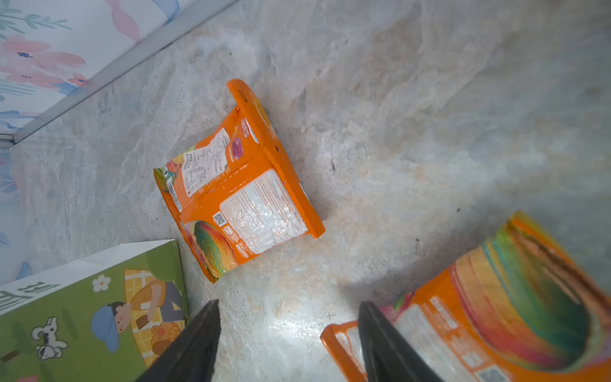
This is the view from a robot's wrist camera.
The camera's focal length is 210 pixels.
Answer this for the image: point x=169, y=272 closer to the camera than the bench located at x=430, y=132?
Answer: Nope.
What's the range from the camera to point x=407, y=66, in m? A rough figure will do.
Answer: 0.15 meters.
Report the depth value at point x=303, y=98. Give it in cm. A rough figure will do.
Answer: 19 centimeters.
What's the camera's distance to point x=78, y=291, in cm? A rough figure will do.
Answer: 18 centimeters.
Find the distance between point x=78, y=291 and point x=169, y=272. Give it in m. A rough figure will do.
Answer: 0.08 meters.
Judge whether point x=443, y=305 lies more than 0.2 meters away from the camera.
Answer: Nope.
